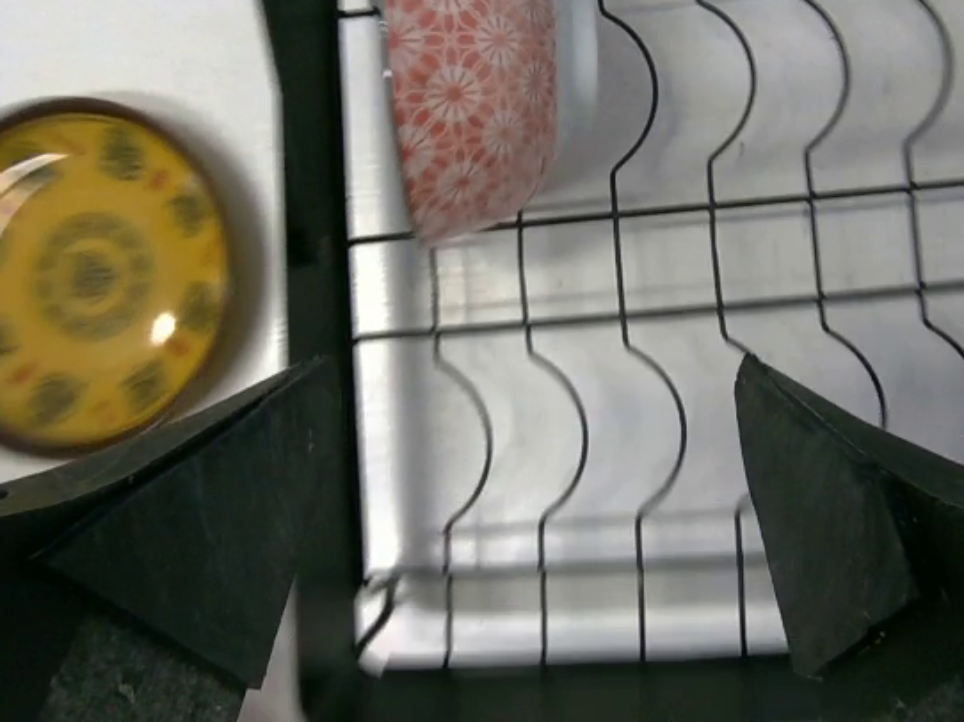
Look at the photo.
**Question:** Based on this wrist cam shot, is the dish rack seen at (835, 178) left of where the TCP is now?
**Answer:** No.

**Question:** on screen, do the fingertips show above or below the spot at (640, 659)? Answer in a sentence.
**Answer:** The fingertips appear above the spot at (640, 659) in the frame.

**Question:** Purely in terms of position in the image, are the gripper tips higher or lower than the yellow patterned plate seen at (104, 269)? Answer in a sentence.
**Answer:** The gripper tips are lower in the image.

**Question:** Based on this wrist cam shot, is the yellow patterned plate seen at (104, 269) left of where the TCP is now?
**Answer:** Yes.

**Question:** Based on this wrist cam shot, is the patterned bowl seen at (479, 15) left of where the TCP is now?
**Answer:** Yes.

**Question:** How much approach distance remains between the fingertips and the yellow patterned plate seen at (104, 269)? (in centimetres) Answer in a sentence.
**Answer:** In the pointing direction, the distance still to close between the jaws and the yellow patterned plate seen at (104, 269) is 11.5 centimetres.

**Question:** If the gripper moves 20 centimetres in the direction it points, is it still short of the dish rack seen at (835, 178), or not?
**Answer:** No.

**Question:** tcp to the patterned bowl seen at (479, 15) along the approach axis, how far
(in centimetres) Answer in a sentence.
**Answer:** The axial distance from the jaws to the patterned bowl seen at (479, 15) is 8.4 centimetres.

